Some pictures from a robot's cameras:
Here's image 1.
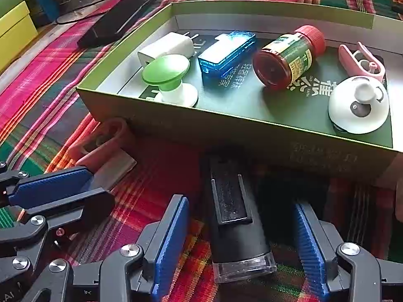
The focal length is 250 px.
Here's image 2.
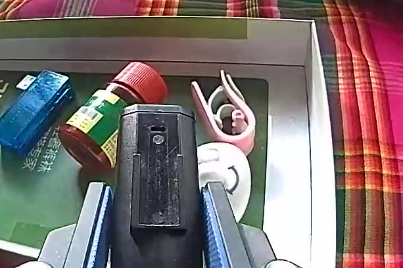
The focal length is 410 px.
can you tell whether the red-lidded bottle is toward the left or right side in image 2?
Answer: left
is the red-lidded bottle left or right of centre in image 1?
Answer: right
